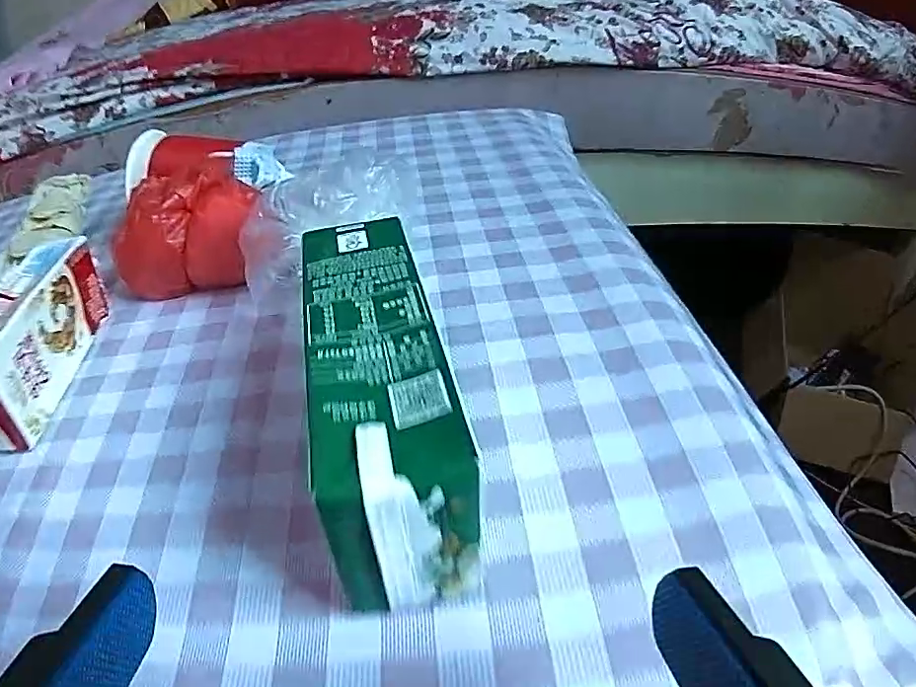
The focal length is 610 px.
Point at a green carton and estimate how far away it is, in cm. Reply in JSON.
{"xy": [392, 455], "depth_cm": 13.2}
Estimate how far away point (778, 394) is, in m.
0.696
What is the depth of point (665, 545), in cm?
16.2
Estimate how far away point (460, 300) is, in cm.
27.0
